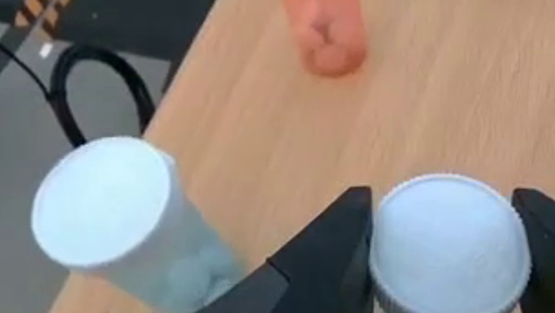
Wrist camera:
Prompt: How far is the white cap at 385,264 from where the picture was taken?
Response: 9.3 centimeters

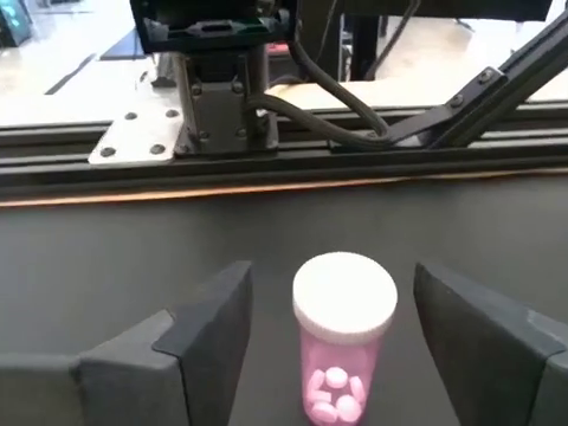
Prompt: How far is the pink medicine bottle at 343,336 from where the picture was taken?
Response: 8.9 centimeters

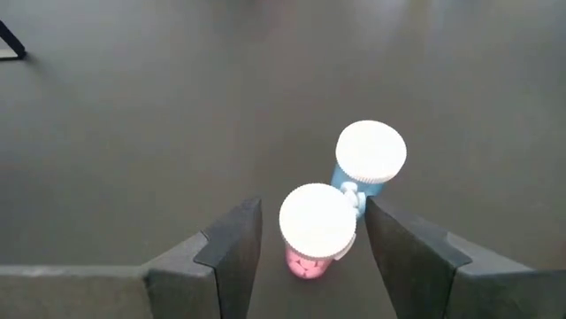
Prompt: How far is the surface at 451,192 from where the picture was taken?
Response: 17.6 centimeters

